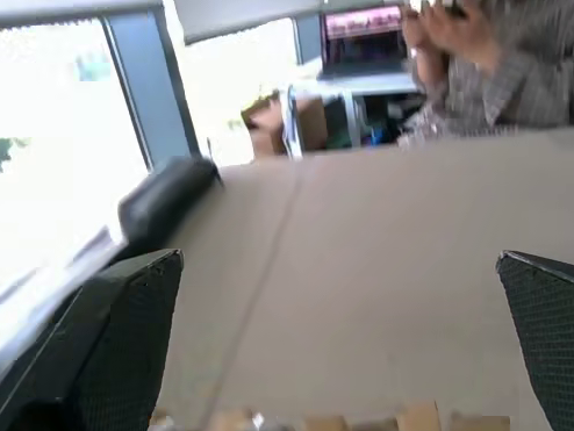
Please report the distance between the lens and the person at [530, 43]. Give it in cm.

83.6 cm.

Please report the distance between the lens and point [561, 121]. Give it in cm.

81.7 cm.

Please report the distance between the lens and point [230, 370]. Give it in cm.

30.0 cm.

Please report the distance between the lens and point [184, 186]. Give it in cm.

53.1 cm.

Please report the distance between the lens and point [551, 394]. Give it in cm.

8.2 cm.

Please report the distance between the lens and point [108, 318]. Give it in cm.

6.7 cm.

